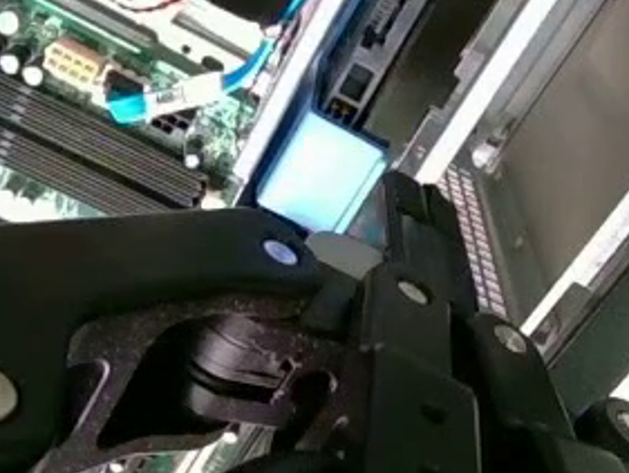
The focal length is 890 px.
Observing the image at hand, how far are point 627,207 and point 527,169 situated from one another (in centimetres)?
13.7

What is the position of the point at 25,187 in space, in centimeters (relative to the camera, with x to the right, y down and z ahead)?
(-11.8, -2.0, 37.0)

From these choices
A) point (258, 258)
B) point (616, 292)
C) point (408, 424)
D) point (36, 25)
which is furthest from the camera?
point (36, 25)

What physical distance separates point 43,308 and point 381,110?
0.129 m

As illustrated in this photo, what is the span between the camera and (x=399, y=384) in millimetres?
96

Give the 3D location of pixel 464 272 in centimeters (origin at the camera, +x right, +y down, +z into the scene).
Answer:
(2.5, 0.6, 14.4)

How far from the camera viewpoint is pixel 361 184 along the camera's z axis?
20.8 centimetres

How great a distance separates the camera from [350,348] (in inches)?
4.38

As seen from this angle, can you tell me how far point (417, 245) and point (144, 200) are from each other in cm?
23.6

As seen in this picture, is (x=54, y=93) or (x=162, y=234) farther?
(x=54, y=93)

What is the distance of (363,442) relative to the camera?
0.085 meters

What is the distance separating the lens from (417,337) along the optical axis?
0.114m

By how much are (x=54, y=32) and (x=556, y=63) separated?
191 mm

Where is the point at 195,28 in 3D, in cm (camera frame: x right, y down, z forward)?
(-4.5, -7.9, 34.3)

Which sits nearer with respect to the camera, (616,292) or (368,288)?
(368,288)

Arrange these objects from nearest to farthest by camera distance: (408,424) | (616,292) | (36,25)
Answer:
(408,424), (616,292), (36,25)

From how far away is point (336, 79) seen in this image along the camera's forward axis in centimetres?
20.0

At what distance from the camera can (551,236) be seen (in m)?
0.281

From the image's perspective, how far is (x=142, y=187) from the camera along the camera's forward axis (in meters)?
0.363

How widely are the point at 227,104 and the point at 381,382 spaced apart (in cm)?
26.6

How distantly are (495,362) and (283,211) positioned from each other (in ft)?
0.331

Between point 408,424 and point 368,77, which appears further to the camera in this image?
point 368,77

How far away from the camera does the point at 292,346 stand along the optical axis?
0.373 ft
